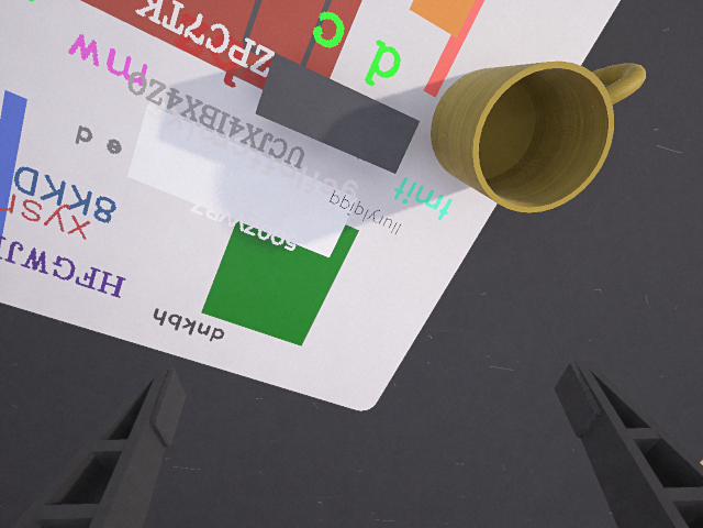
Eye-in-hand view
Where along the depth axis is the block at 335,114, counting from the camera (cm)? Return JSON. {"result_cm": 23.2}
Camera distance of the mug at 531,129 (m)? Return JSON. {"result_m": 0.276}
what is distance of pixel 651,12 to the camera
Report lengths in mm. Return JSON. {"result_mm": 259}
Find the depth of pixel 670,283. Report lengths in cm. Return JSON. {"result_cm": 34.3}
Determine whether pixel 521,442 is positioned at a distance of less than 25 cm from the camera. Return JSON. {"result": false}
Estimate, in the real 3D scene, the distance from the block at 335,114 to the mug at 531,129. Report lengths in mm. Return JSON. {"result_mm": 137}
